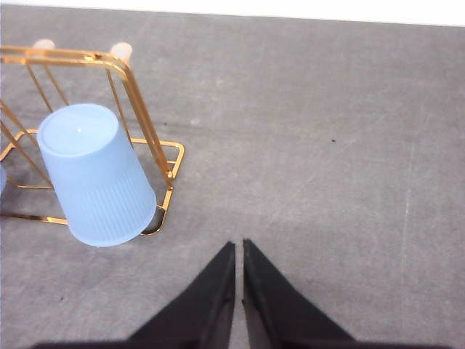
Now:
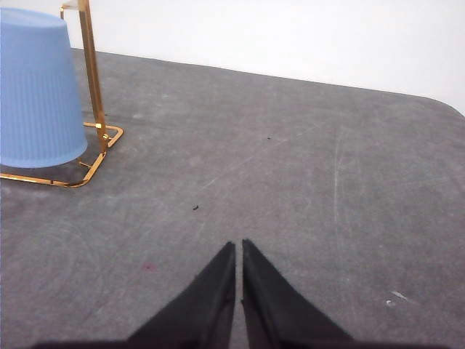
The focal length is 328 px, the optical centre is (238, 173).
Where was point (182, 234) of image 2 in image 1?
hidden
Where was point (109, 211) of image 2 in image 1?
[184, 265]
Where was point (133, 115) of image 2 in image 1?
[191, 121]
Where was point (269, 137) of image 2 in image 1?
[333, 139]
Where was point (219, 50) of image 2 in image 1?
out of view
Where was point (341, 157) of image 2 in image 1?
[416, 165]
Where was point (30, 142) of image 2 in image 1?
[109, 229]
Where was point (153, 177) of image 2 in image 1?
[218, 214]
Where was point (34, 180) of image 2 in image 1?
hidden
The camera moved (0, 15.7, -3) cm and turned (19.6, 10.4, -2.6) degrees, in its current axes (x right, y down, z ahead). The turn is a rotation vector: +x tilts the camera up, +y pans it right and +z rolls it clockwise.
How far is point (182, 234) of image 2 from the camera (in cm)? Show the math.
In image 1: hidden, so can't triangulate
Estimated depth ≈ 28.3 cm
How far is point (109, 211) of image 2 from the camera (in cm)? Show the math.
In image 1: (184, 265)
Lens distortion: small
Corrected for the turn = (184, 265) rotated by (-19.6, -10.4, 2.6) degrees = (95, 410)
Disparity in y = 410 − 211 = 199 px
Pixels from centre = 410 − 173 = 237 px
Depth = (focal length × move down − pixels from centre × move ahead) ÷ disparity = (328 × 15.7 − 237 × (-3)) ÷ 199 = (5149.6 − (-711)) ÷ 199 = 5860.6 ÷ 199 = 29.5 cm
